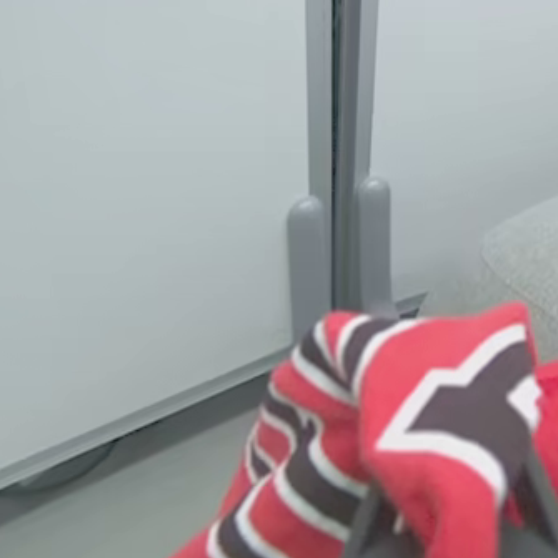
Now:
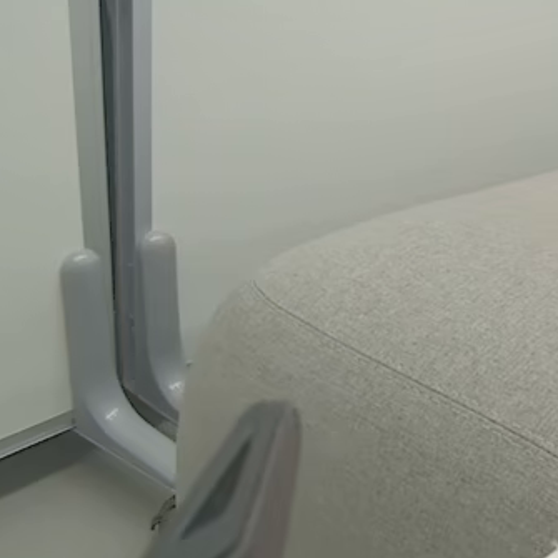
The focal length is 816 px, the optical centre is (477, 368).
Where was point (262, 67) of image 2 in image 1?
[483, 7]
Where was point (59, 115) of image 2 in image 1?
[292, 67]
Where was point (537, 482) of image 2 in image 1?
out of view
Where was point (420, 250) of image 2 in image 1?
out of view
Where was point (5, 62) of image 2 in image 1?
[246, 18]
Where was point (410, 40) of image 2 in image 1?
out of view
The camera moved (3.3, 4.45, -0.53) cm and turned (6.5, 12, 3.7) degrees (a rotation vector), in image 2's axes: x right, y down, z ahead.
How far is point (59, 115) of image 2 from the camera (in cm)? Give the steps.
Same point in image 1: (292, 67)
Lens distortion: too large to triangulate
Estimated depth ≈ 64.7 cm
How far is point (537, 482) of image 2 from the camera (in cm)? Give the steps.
Same point in image 1: out of view, so can't triangulate
Estimated depth ≈ 38.9 cm
